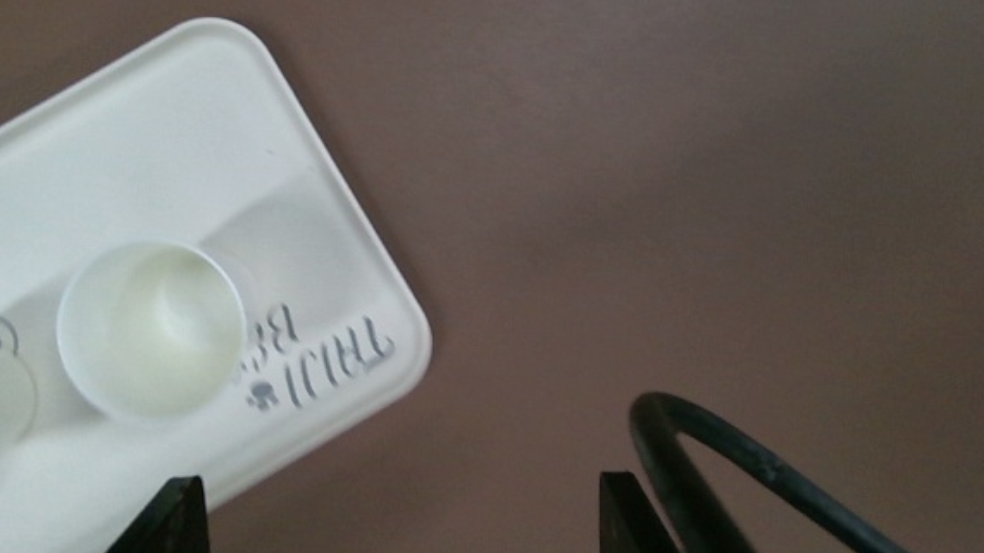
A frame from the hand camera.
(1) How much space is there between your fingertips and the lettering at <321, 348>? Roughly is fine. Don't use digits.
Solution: twenty centimetres
